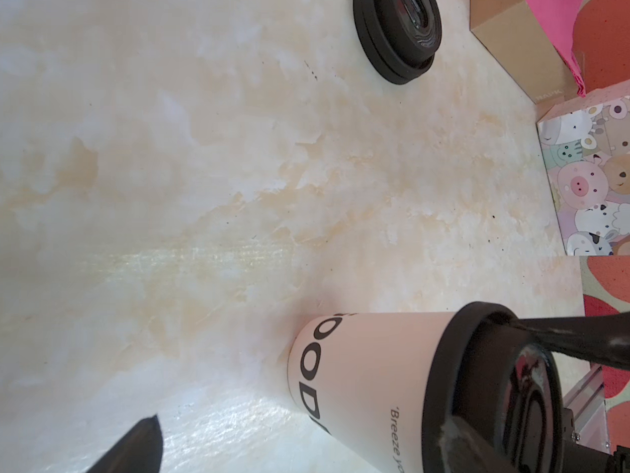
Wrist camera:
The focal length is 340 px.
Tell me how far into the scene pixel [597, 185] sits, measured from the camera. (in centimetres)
~50.0 cm

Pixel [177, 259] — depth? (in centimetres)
~17.1 cm

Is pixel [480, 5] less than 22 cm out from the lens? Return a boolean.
False

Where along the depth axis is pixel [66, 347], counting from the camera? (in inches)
~5.5 in

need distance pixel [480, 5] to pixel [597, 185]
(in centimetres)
~29.6 cm

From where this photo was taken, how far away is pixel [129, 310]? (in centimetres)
~15.5 cm

